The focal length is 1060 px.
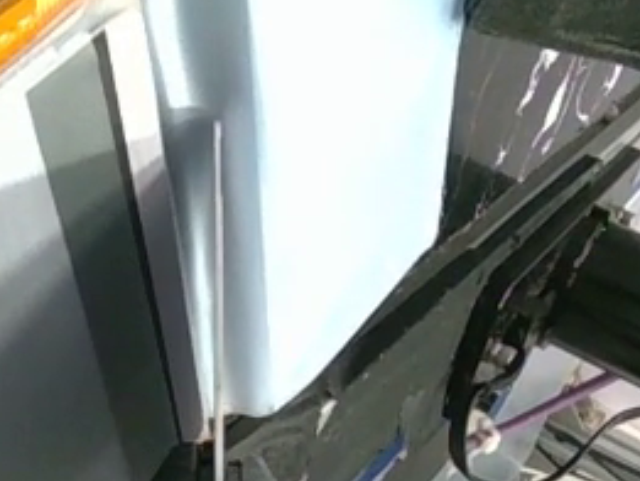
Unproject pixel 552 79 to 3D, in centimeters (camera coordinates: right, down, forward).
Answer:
(7.2, -4.9, 34.3)

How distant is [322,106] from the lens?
15.4 centimetres

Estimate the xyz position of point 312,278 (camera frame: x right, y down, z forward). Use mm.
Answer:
(-1, 6, 175)

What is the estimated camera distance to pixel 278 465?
0.283m

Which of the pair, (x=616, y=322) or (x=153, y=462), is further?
(x=616, y=322)

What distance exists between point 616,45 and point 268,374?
0.259 feet

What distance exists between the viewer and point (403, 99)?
0.178 metres

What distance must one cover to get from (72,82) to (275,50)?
0.030m

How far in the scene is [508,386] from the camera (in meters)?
0.491

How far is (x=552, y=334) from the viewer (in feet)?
1.584

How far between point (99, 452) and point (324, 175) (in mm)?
54

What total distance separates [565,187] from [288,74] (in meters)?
0.326

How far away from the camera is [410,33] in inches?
6.65

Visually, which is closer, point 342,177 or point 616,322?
point 342,177

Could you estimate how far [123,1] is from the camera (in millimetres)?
121

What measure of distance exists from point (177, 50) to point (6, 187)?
0.032 metres

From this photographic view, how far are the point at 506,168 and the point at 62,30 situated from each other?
0.250m

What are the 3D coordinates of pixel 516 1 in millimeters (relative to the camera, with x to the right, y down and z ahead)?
(30, -37, 173)

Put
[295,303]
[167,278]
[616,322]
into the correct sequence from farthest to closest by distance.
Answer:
[616,322] > [295,303] > [167,278]

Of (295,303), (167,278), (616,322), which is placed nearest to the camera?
(167,278)

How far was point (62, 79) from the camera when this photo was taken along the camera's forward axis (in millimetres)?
114

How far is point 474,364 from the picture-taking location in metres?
0.423
